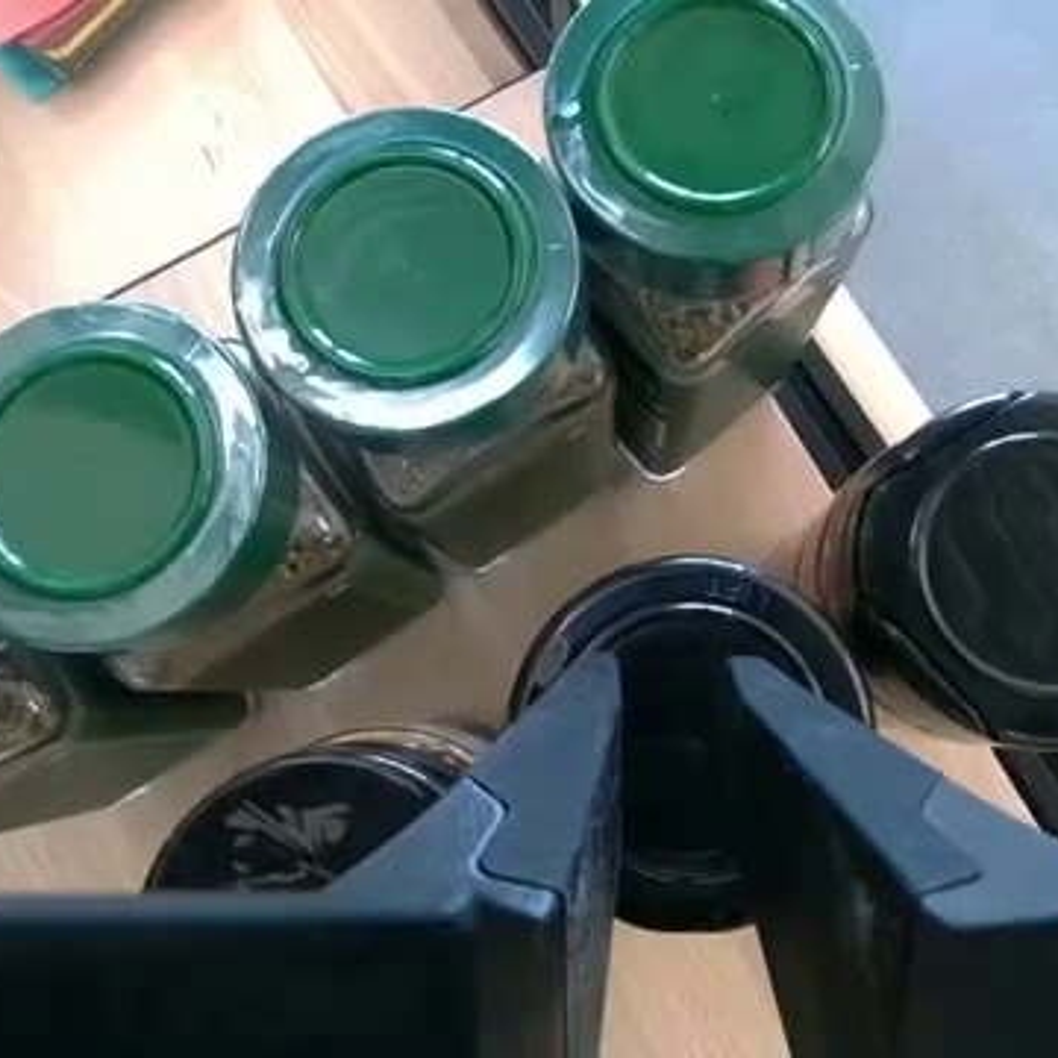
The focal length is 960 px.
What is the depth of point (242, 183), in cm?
28.7
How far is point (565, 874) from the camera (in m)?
0.06
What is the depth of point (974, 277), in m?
1.11
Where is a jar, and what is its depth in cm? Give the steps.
Position in the image: (407, 254)
Edge pixels: (304, 415), (573, 236)
Size in the image = sqrt((573 - 304)^2 + (415 - 236)^2) = 323 px
Actual size: about 4.0 cm
Distance from the camera = focal length * actual size / size in the image = 960 * 4.0 / 323 = 11.9 cm
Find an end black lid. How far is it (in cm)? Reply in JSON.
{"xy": [1041, 548], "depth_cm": 11.4}
